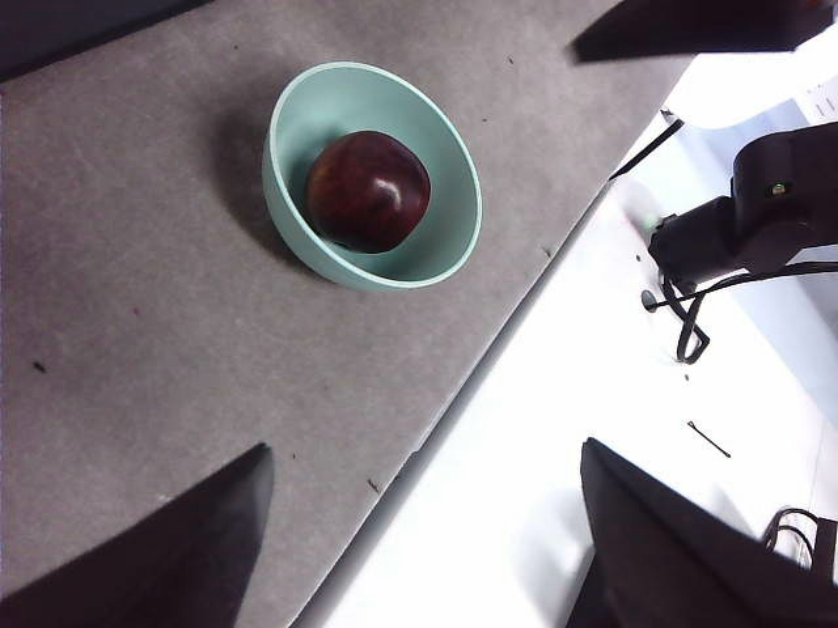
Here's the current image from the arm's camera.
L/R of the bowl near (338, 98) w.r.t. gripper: left
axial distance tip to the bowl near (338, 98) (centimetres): 23.2
